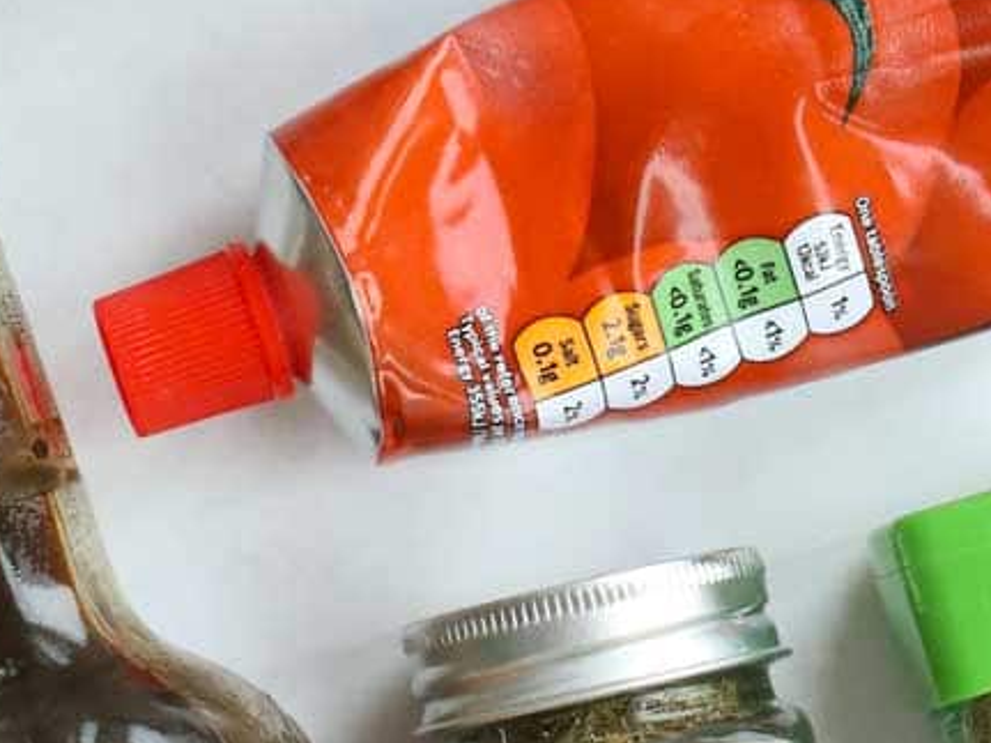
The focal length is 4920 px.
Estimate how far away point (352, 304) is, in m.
0.507
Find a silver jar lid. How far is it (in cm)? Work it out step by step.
Pixel: (594, 640)
Edges: (410, 682), (766, 596)
Size in pixels = sqrt((766 - 410)**2 + (682 - 596)**2) = 366 px
True size ~ 3.7 cm
Distance from the camera = focal length * true size / size in pixels = 4920 * 3.7 / 366 = 49.7 cm
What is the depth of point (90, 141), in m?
0.537
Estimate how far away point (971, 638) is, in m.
0.504
